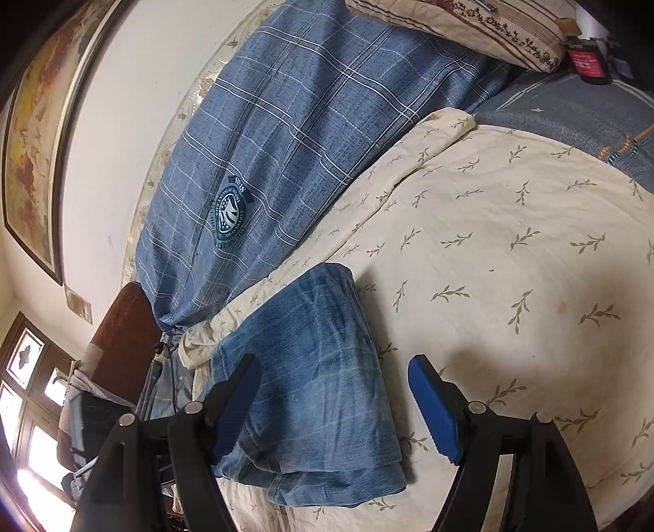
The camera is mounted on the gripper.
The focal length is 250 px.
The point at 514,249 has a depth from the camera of 135 mm.
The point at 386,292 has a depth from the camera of 224 mm.
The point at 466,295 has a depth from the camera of 149 mm.
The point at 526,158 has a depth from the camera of 147 mm.
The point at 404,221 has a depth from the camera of 235 mm.
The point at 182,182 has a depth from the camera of 500 mm.
